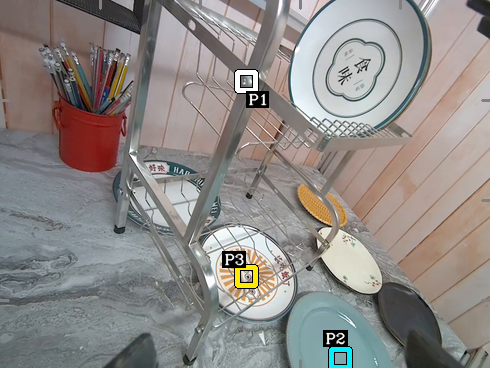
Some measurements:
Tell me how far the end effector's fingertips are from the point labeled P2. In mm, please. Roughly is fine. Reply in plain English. Straight-line range from the fingertips to the point labeled P2: 423 mm.
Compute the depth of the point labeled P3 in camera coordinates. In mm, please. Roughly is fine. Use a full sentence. Seen from the camera, the point labeled P3 lies at a depth of 474 mm.
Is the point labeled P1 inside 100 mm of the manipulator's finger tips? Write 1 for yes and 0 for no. 0
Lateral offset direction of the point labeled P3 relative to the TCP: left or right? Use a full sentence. To grasp the point labeled P3, the jaws have to slide left.
